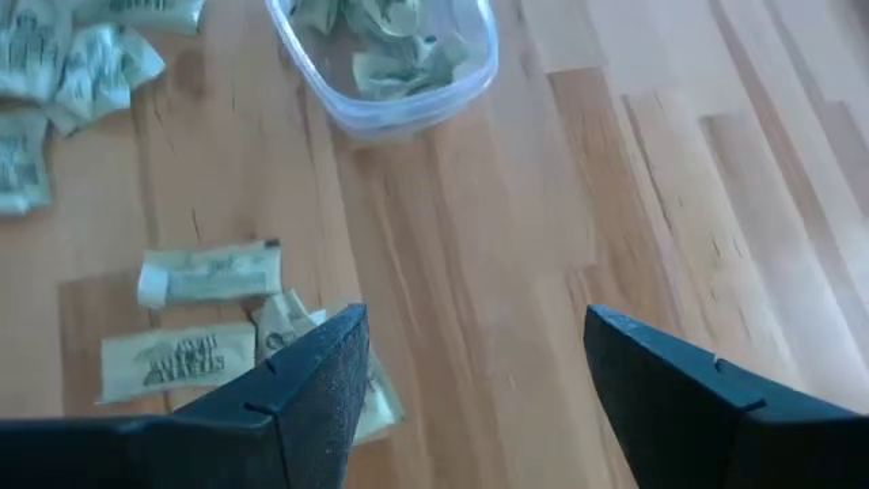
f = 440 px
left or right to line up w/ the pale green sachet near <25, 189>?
left
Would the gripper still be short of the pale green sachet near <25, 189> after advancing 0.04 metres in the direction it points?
Yes
